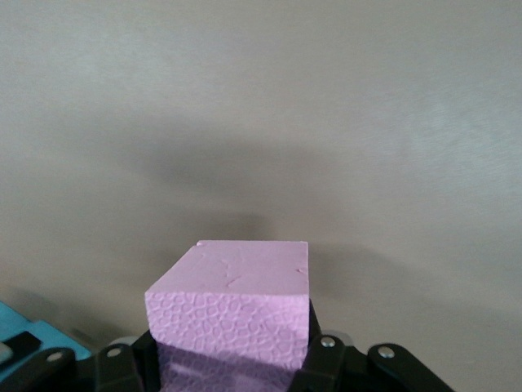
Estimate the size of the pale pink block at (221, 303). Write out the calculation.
Physical size ≈ 5.8 cm
Edge pixels: (146, 302), (308, 306)
Apparent size = √((308 − 146)² + (306 − 302)²) = 162 px
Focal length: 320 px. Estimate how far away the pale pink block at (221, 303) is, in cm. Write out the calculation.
Distance = focal length × physical size ÷ apparent size = 320 × 5.8 ÷ 162 = 11.5 cm
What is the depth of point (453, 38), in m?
0.193
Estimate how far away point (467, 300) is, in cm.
21.4
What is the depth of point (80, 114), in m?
0.257
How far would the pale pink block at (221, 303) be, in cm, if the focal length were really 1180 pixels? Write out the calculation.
Distance = focal length × physical size ÷ apparent size = 1180 × 5.8 ÷ 162 = 42.2 cm
